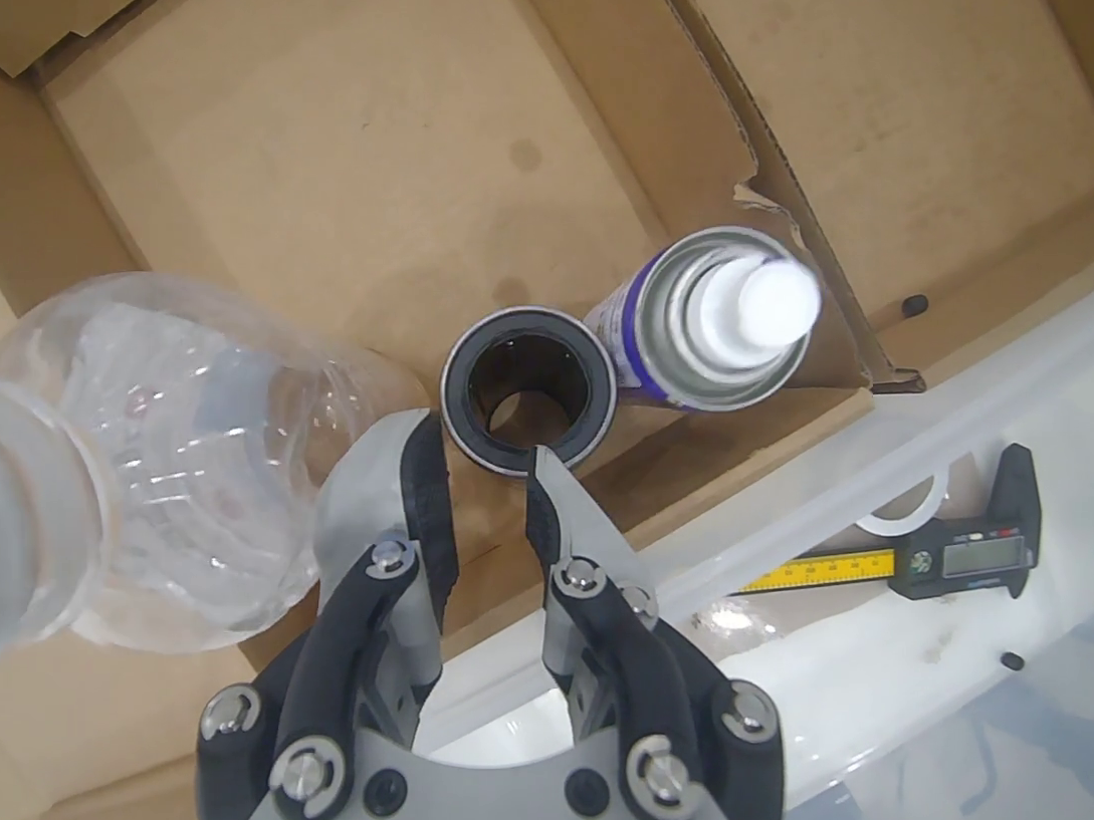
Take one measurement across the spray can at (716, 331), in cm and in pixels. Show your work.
Real size ≈ 4.2 cm
Edge pixels: (673, 245), (752, 403)
Apparent size = sqrt((752 - 673)^2 + (403 - 245)^2) = 177 px
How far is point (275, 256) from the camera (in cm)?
20.7
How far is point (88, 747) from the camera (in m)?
0.20
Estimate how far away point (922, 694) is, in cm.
22.0
